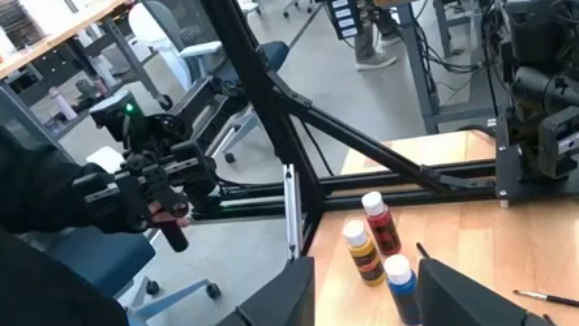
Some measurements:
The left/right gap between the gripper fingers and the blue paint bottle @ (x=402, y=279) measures 66 millimetres to the right.
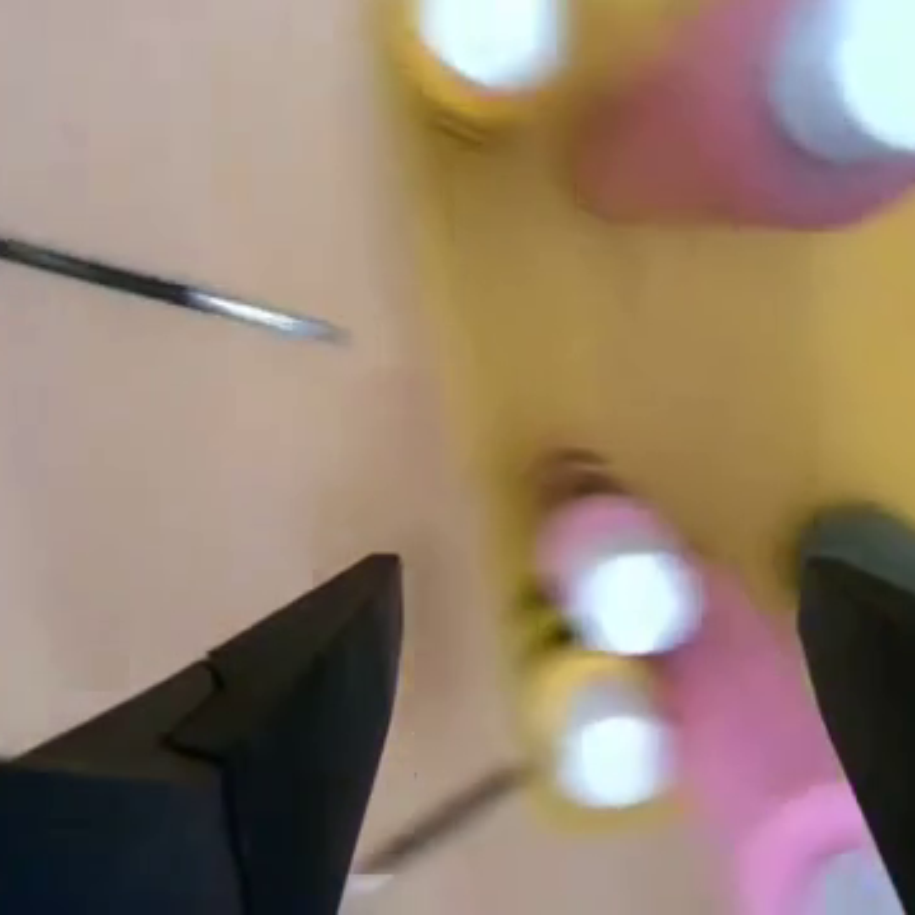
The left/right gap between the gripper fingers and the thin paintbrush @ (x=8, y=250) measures 171 millimetres to the left.
